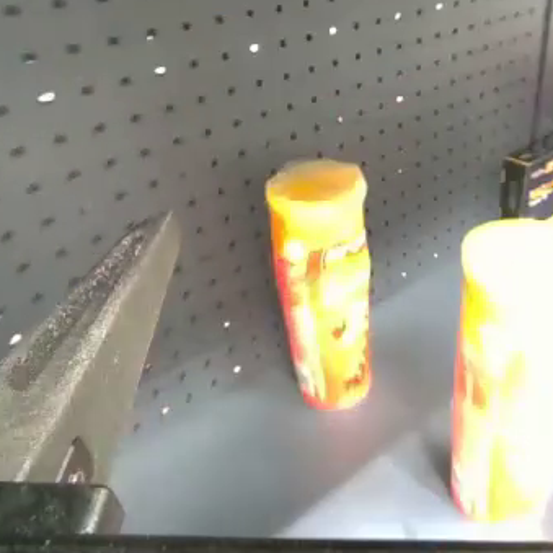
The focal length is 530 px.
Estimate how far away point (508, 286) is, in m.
0.27
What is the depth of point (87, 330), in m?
0.09
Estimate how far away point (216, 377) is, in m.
0.49
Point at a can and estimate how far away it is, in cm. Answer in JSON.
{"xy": [318, 188], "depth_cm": 38.0}
